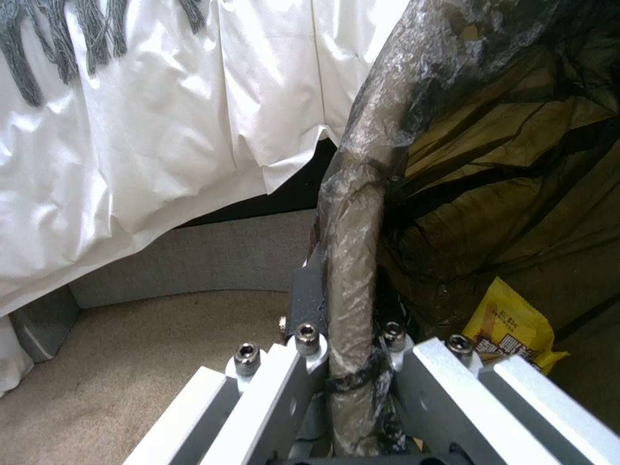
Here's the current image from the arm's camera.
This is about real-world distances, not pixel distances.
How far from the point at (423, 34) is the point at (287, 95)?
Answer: Approx. 32.0 centimetres
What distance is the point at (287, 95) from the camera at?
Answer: Approx. 41.4 centimetres
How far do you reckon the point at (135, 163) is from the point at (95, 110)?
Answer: Approx. 7.0 centimetres
